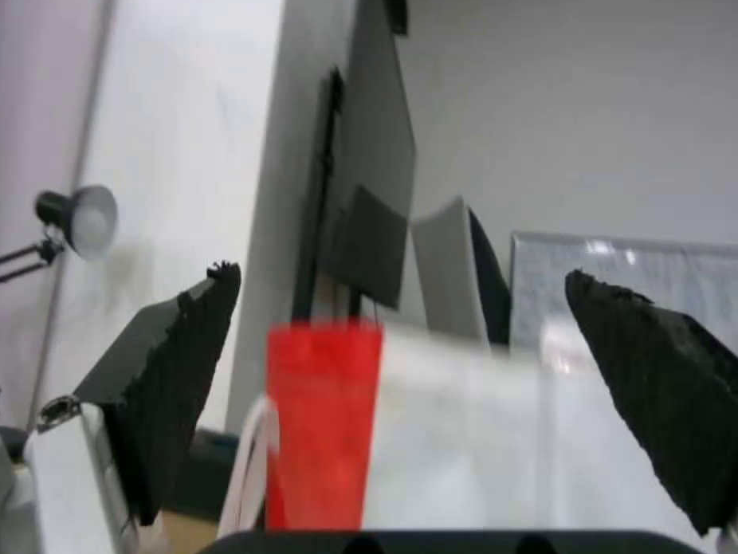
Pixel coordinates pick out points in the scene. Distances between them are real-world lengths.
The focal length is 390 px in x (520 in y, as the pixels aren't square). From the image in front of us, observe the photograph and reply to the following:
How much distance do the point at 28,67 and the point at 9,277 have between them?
17.93 inches

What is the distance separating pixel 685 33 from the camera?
2463mm

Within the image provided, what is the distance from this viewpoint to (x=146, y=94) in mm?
1006

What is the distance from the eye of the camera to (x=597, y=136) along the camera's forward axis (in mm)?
2569

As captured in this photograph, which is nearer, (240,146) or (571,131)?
(240,146)

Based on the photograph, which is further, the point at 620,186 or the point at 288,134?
the point at 620,186

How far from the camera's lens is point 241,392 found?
0.946 meters

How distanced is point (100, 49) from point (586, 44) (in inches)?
111.10

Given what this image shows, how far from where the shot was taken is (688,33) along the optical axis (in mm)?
2459

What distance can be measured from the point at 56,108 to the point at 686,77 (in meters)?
3.255

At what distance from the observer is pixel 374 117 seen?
1.065m

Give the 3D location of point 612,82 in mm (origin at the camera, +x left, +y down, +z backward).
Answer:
(-1627, -976, -2564)

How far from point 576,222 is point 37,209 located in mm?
2723

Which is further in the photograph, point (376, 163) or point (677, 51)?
point (677, 51)

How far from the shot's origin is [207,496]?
0.721 metres

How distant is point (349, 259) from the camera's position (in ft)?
3.246

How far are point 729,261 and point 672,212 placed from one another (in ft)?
1.295

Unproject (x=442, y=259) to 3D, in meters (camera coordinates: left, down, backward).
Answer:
(-0.336, -0.060, -1.769)

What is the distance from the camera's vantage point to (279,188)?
39.11 inches

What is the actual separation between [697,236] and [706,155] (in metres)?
0.381

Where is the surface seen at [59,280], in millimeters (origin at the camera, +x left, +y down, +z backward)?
(823, 6, -1018)
